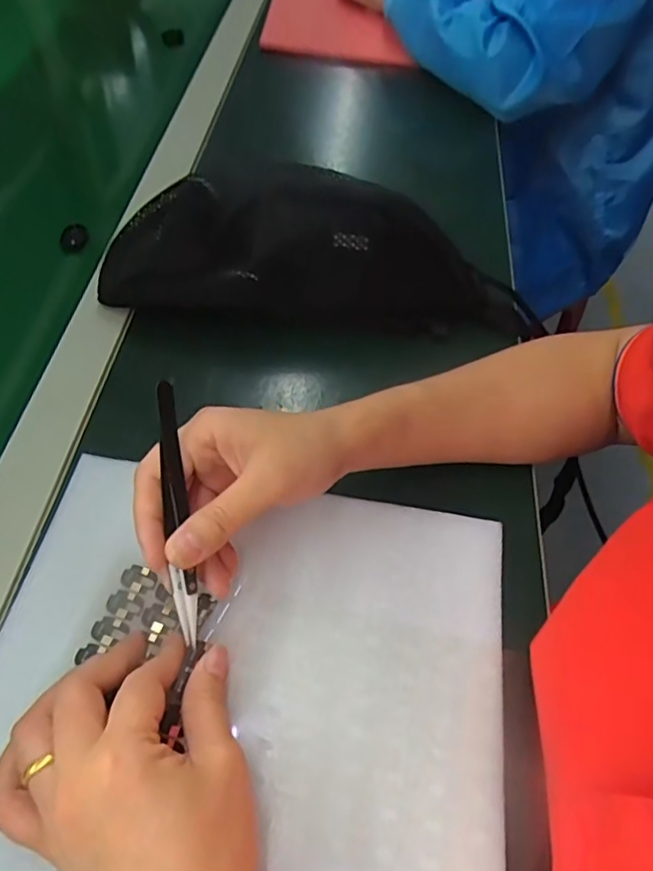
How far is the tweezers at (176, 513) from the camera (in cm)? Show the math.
Edge pixels: (162, 380), (190, 647)
Physical size parallel to the image plane ≈ 13.0 cm
Size in pixels = √((190 - 162)² + (647 - 380)²) = 268 px
Focal length ≈ 580 px
Distance from the camera = focal length · physical size / size in pixels = 580 · 13.0 / 268 = 28.1 cm
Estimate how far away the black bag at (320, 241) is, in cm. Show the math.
Edge pixels: (97, 294), (542, 325)
Physical size parallel to the image plane ≈ 33.8 cm
Size in pixels = √((542 - 97)² + (325 - 294)²) = 446 px
Distance from the camera = focal length · physical size / size in pixels = 580 · 33.8 / 446 = 44.0 cm
